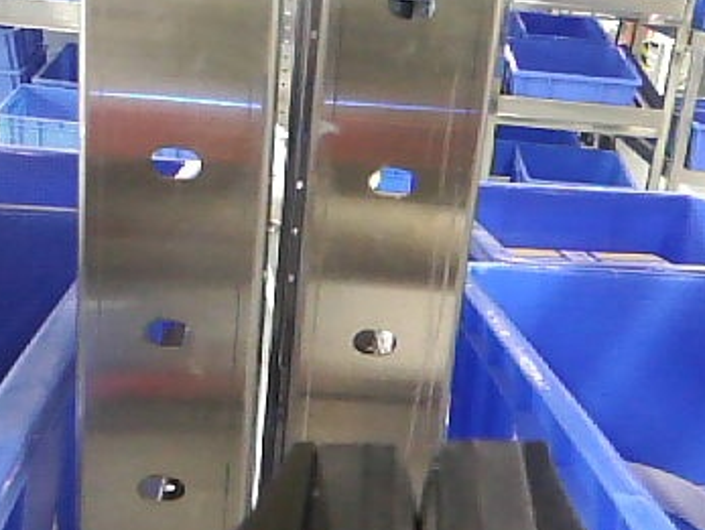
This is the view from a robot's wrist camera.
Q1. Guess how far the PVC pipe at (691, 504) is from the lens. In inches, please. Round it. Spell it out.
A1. Twenty-six inches.

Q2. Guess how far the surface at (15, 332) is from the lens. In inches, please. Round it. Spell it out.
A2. Twenty-six inches.

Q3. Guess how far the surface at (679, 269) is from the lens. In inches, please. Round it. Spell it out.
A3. Twenty-eight inches.

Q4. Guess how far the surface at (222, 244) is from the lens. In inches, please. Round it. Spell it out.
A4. Ten inches.

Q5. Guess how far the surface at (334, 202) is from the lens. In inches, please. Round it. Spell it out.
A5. Eleven inches.

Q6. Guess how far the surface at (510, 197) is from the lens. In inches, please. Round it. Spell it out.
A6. Forty-six inches.

